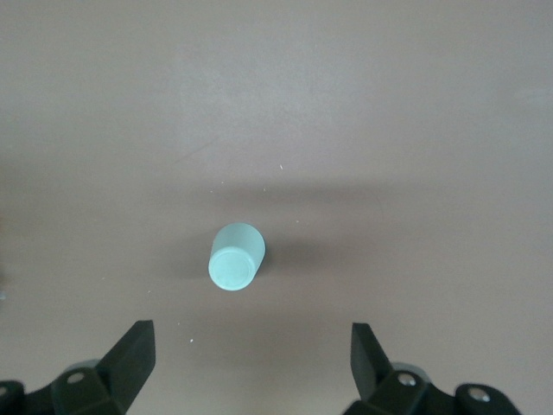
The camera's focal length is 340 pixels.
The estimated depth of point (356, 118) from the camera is forty-five centimetres.
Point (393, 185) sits forty-seven centimetres from the camera.
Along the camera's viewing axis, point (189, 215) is forty-seven centimetres out.
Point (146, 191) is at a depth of forty-seven centimetres.
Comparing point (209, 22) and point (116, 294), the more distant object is point (116, 294).
